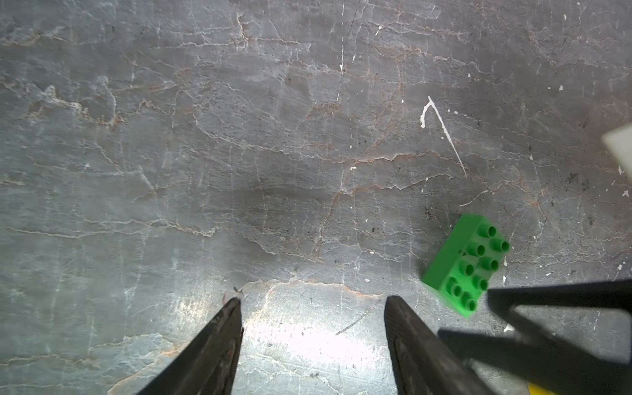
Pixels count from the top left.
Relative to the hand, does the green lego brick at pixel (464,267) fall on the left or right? right
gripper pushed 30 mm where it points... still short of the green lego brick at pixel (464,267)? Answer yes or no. yes
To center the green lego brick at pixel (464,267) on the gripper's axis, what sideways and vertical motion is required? right 106 mm, down 29 mm
